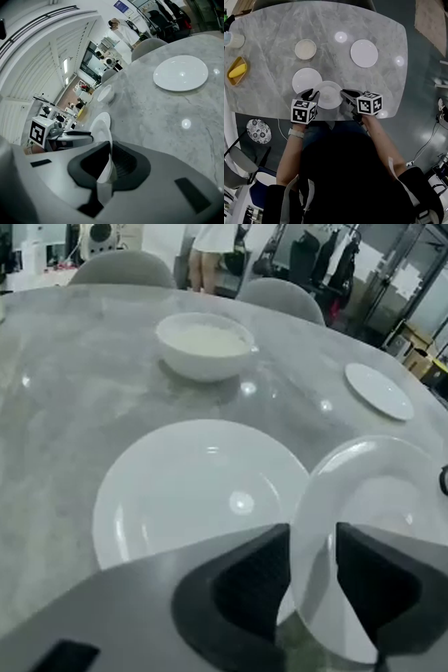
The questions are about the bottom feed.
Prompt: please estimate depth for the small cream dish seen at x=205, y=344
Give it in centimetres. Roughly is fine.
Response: approximately 22 centimetres

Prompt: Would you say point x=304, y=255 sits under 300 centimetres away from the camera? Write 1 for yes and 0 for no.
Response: 1

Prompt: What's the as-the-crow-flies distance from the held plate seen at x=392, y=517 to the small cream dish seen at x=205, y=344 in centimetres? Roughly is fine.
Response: approximately 24 centimetres

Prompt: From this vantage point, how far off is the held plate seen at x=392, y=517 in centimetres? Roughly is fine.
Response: approximately 10 centimetres

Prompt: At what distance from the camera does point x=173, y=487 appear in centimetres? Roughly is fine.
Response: approximately 15 centimetres

